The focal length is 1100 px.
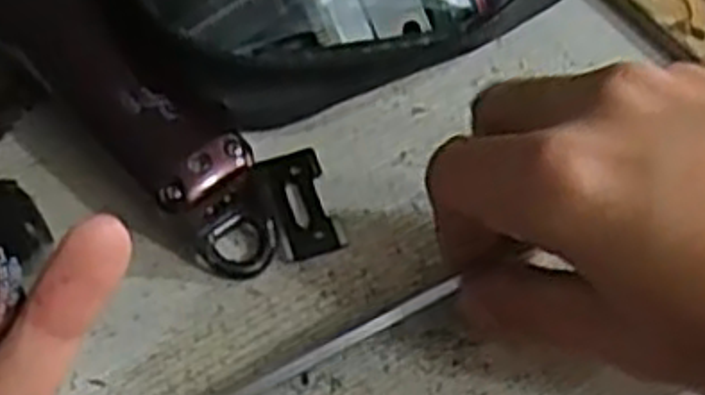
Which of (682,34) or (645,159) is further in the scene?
(682,34)

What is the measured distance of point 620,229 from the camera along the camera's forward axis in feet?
0.829

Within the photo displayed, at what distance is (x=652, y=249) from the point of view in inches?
9.84

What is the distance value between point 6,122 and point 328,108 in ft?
0.381

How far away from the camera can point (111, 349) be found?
0.341 meters

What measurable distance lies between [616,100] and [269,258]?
136mm

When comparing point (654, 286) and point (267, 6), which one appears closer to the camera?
point (654, 286)

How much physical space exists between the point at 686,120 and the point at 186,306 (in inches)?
6.57

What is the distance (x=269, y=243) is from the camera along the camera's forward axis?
358 millimetres

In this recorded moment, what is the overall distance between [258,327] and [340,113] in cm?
8.7

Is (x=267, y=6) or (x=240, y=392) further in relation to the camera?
(x=267, y=6)

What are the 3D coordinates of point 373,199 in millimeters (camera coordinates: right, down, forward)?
(7, 1, 367)

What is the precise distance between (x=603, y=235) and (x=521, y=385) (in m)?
0.090

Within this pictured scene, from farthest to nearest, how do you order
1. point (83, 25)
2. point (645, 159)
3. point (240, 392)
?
point (83, 25) > point (240, 392) > point (645, 159)

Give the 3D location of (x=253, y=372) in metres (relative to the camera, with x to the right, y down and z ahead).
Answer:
(-0.030, 0.054, 0.335)

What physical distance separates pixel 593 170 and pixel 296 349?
0.407 ft

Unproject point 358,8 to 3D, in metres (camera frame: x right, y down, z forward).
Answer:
(0.002, -0.065, 0.379)

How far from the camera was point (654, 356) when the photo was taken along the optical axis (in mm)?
270

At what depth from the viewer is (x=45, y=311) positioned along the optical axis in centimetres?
25.5

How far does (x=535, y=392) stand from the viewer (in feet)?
1.081

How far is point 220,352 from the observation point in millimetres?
339

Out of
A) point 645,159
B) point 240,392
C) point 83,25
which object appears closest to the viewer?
point 645,159

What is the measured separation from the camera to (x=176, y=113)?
343 millimetres
